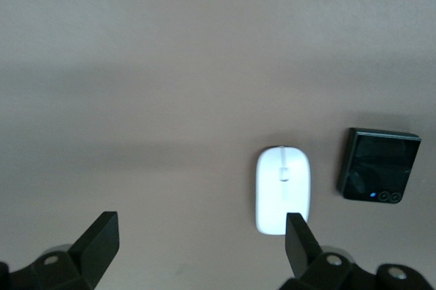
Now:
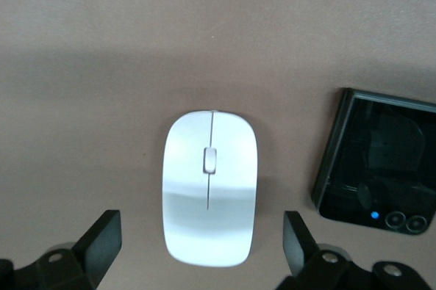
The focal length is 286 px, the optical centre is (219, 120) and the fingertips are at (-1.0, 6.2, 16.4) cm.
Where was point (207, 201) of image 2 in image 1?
[282, 196]
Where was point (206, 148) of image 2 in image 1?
[281, 167]
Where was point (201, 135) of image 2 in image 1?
[277, 161]
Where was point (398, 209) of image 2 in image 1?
[385, 190]
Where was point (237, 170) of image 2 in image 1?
[298, 178]
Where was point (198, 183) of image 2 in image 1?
[277, 187]
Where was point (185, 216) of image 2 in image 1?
[270, 205]
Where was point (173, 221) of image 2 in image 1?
[263, 209]
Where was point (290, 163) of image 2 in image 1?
[324, 170]
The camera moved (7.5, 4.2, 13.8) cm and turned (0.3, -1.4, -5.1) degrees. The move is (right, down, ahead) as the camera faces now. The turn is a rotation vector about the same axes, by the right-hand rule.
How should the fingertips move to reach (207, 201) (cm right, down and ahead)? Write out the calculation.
In image 1: (282, 196)
Lens distortion: small
Without the rotation = (282, 196) rotated by (-0.3, 1.4, 5.1) degrees = (282, 204)
Parallax in x = 282 - 207 = 75 px
Pixels from centre = 282 - 219 = 63 px
Depth = (focal length · move right - pixels from centre · move ahead) / parallax = (286 · 7.5 - 63 · 13.8) / 75 = (2145 - 869.4) / 75 = 1275.6 / 75 = 17.0 cm
Right of the camera = (x - centre x) · depth / focal length = (207 - 219) · 17.0 / 286 = -0.7 cm
Down from the camera = (y - centre y) · depth / focal length = (201 - 120) · 17.0 / 286 = 4.8 cm
From the fingertips = (right, down, depth) - fingertips = (-0.7, 4.8, 17.0) - (-1.0, 6.2, 16.4) = (0.3, -1.4, 0.6) cm
Is that point where the fingertips would close? maybe
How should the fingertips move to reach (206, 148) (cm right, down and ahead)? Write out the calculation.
In image 1: (281, 167)
Lens distortion: small
Without the rotation = (281, 167) rotated by (-0.3, 1.4, 5.1) degrees = (284, 174)
Parallax in x = 284 - 206 = 78 px
Pixels from centre = 284 - 219 = 65 px
Depth = (focal length · move right - pixels from centre · move ahead) / parallax = (286 · 7.5 - 65 · 13.8) / 78 = (2145 - 897) / 78 = 1248 / 78 = 16.0 cm
Right of the camera = (x - centre x) · depth / focal length = (206 - 219) · 16.0 / 286 = -0.7 cm
Down from the camera = (y - centre y) · depth / focal length = (148 - 120) · 16.0 / 286 = 1.6 cm
From the fingertips = (right, down, depth) - fingertips = (-0.7, 1.6, 16.0) - (-1.0, 6.2, 16.4) = (0.3, -4.6, -0.4) cm
Is that point where the fingertips would close? no
